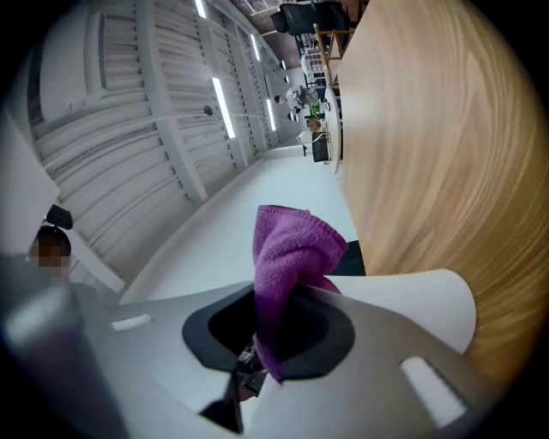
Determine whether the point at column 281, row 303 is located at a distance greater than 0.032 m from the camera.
Yes.

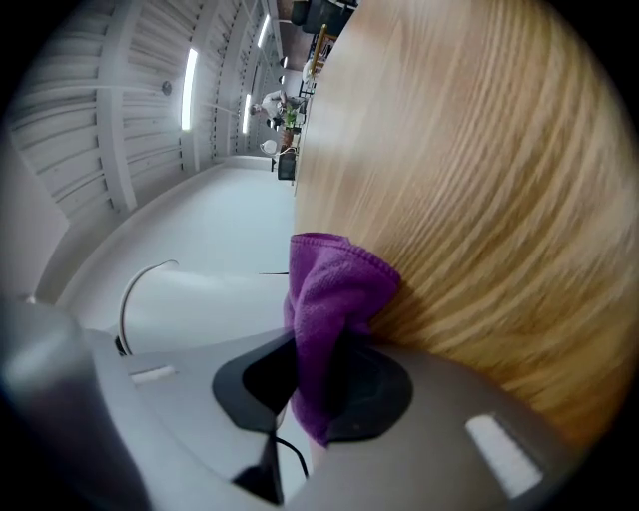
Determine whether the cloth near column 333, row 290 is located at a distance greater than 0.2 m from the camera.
No.

